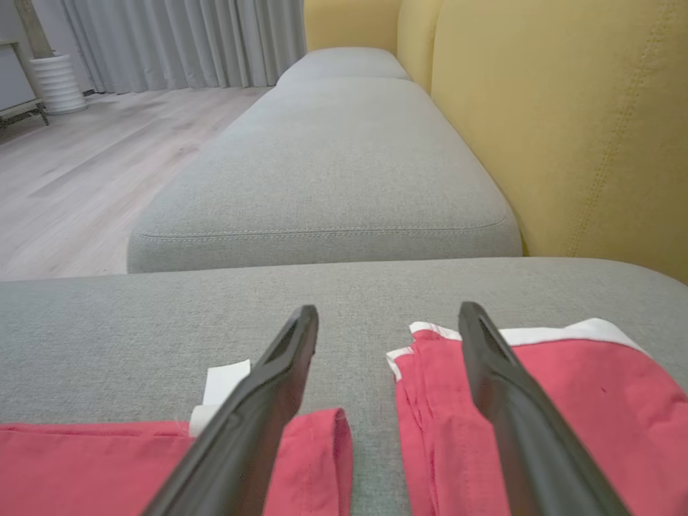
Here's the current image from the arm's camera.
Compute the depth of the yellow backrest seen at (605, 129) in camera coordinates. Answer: 358 mm
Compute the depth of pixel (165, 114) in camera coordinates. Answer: 2555 mm
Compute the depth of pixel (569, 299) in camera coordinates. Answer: 271 mm
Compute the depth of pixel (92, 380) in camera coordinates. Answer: 221 mm
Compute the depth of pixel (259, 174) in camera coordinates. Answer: 546 mm
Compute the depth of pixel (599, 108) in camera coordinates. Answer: 358 mm
